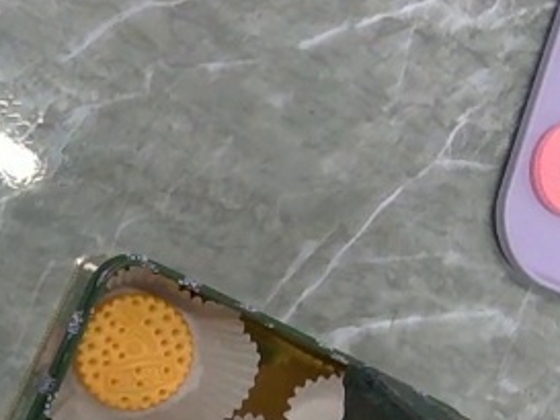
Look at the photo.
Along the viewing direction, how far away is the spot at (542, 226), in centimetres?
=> 40.5 centimetres
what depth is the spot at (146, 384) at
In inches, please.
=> 12.3 inches
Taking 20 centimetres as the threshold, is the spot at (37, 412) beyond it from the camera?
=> yes
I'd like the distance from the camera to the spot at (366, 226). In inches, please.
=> 14.6 inches
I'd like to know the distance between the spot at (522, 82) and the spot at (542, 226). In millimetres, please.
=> 68 millimetres
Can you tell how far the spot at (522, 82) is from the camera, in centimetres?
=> 40.6 centimetres
